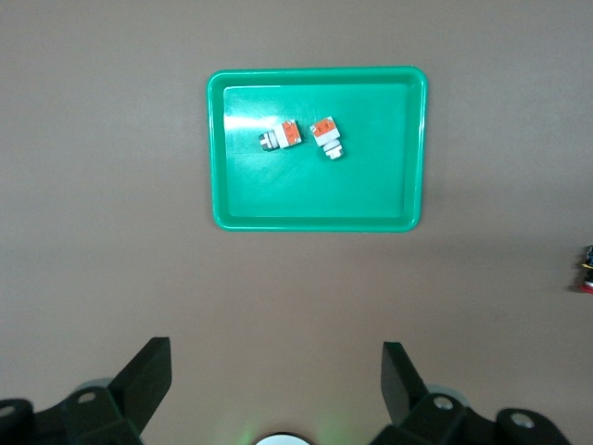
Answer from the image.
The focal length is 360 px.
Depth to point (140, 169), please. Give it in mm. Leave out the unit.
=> 608
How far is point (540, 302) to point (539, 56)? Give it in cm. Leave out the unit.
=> 40.3
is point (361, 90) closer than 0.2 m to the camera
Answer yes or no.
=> No
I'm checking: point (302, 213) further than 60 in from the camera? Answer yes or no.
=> No
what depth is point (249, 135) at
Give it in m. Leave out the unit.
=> 0.587
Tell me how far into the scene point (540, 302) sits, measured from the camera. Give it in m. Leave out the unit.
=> 0.621
